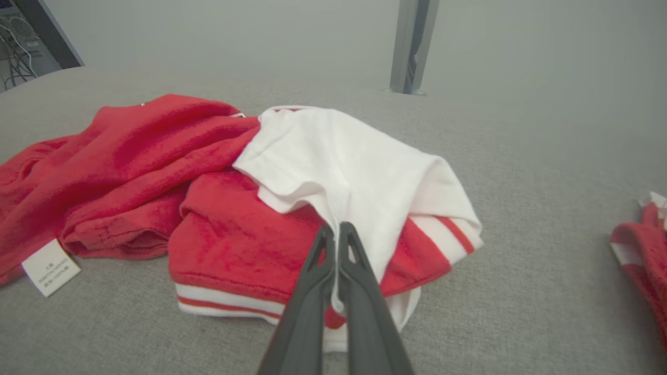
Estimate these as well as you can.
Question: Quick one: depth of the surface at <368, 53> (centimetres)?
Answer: 56.6 cm

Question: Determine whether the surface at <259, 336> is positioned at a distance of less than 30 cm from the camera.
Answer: Yes

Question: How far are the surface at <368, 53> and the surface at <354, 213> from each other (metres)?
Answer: 0.576 m

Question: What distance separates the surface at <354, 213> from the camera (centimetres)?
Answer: 11.0 cm

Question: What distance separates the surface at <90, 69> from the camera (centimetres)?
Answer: 43.4 cm

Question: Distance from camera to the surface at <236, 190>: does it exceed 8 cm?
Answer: Yes

